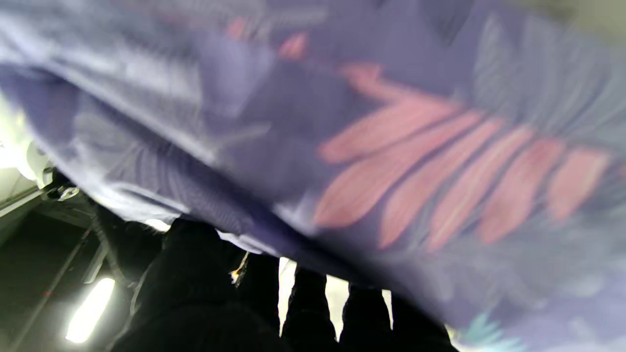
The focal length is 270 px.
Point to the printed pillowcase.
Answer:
(391, 146)

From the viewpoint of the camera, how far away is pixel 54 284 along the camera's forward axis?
3.01 metres
